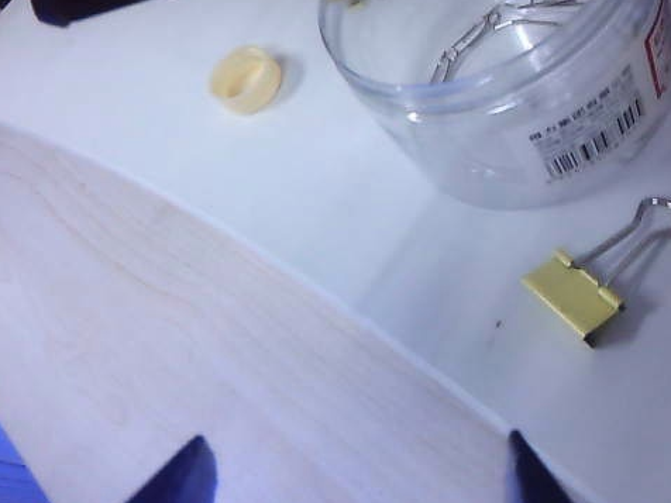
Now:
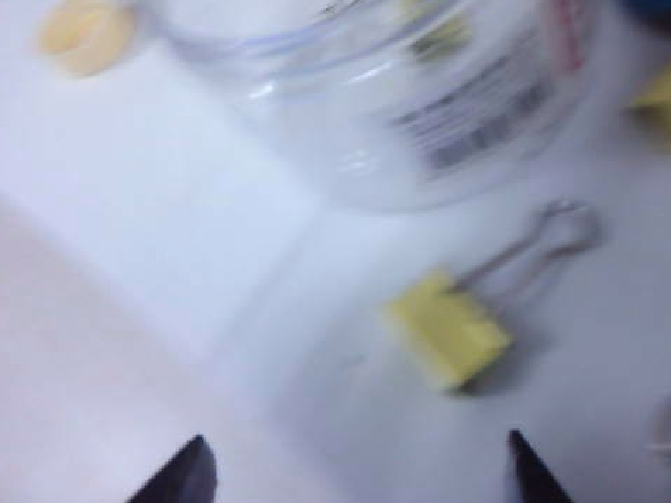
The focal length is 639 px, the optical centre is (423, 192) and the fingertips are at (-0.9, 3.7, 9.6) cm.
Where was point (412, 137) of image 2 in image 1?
[536, 151]
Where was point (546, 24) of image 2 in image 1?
[638, 61]
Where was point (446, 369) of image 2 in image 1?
[572, 327]
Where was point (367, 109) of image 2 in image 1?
[502, 132]
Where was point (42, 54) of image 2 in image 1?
[214, 97]
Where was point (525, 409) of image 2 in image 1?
[640, 355]
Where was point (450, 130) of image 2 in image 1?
[565, 144]
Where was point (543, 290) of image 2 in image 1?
[645, 265]
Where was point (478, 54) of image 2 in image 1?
[588, 87]
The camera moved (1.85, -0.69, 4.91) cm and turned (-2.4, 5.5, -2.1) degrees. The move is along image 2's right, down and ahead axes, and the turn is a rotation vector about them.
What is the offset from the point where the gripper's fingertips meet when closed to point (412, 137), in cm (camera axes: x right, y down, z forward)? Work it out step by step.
In image 1: (536, 151)
Lens distortion: small
Corrected for the turn = (536, 151) rotated by (2.4, -5.5, 2.1) degrees = (476, 128)
Shift in x = 476 − 412 = 64 px
Pixels from centre = 476 − 423 = 53 px
Depth = (focal length × move right − pixels from centre × move ahead) ÷ shift = (639 × 1.85 − 53 × 4.91) ÷ 64 = (1182.15 − 260.23) ÷ 64 = 921.92 ÷ 64 = 14.4 cm
Right of the camera = (x − centre x) × depth ÷ focal length = (412 − 423) × 14.4 ÷ 639 = -0.2 cm
Down from the camera = (y − centre y) × depth ÷ focal length = (137 − 192) × 14.4 ÷ 639 = -1.2 cm
From the fingertips = (right, down, depth) − fingertips = (-0.2, -1.2, 14.4) − (-0.9, 3.7, 9.6) = (0.7, -4.9, 4.8) cm
Would the fingertips close on that exact spot? no
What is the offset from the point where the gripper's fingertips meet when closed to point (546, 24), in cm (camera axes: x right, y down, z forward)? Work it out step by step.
In image 1: (638, 61)
Lens distortion: small
Corrected for the turn = (638, 61) rotated by (2.4, -5.5, 2.1) degrees = (578, 44)
Shift in x = 578 − 546 = 32 px
Pixels from centre = 578 − 423 = 155 px
Depth = (focal length × move right − pixels from centre × move ahead) ÷ shift = (639 × 1.85 − 155 × 4.91) ÷ 32 = (1182.15 − 761.05) ÷ 32 = 421.1 ÷ 32 = 13.2 cm
Right of the camera = (x − centre x) × depth ÷ focal length = (546 − 423) × 13.2 ÷ 639 = 2.5 cm
Down from the camera = (y − centre y) × depth ÷ focal length = (24 − 192) × 13.2 ÷ 639 = -3.5 cm
From the fingertips = (right, down, depth) − fingertips = (2.5, -3.5, 13.2) − (-0.9, 3.7, 9.6) = (3.4, -7.2, 3.6) cm
Would the fingertips close on that exact spot? no
